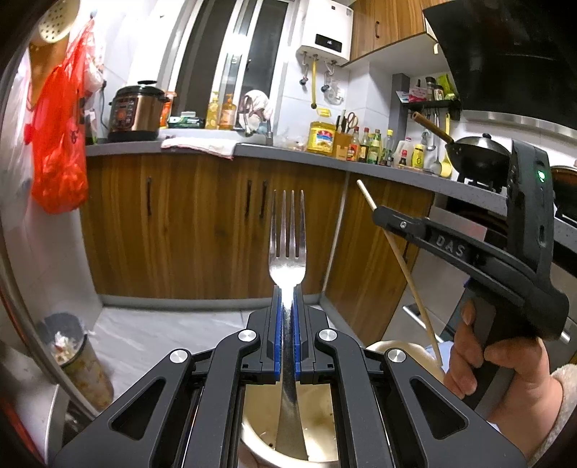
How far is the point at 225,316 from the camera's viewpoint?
1.02 metres

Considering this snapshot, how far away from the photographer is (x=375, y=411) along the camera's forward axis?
4.4 centimetres

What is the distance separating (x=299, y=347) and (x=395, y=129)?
152.2 cm

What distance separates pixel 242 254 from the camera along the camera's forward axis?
94.6 centimetres

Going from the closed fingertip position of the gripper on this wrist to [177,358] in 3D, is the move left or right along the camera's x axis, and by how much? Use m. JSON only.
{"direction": "left", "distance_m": 0.040}

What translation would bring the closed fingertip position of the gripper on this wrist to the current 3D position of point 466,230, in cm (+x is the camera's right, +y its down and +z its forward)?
(45.3, -5.3, 30.6)

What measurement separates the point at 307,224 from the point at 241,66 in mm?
1246

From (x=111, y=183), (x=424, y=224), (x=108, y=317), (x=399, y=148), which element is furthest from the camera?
(x=399, y=148)

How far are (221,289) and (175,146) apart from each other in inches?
25.55

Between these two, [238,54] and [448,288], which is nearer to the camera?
[448,288]

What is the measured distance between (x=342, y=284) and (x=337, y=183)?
46.6 cm

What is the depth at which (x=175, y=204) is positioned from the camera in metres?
0.78

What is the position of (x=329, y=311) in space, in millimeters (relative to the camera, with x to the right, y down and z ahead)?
(209, 382, 1107)

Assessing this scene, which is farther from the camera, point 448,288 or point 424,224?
point 448,288

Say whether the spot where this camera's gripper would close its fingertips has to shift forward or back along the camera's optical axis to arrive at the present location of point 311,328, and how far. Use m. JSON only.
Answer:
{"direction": "back", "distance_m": 0.046}

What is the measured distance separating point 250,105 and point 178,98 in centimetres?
61.3

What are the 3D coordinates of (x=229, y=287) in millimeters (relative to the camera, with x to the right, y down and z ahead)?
(-277, 227, 988)

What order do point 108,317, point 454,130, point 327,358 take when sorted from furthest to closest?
point 454,130, point 108,317, point 327,358

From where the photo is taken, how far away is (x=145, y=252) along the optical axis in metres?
0.80

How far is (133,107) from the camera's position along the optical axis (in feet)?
2.06

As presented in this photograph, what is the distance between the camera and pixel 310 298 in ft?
3.85

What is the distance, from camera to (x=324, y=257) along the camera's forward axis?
3.567 ft

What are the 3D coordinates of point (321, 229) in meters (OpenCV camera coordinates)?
(0.152, -0.039, 1.023)

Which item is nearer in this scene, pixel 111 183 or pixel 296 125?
pixel 111 183

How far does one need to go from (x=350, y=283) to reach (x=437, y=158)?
86.5 centimetres

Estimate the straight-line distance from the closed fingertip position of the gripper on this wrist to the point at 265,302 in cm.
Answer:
100.6

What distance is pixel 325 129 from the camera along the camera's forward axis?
121.3cm
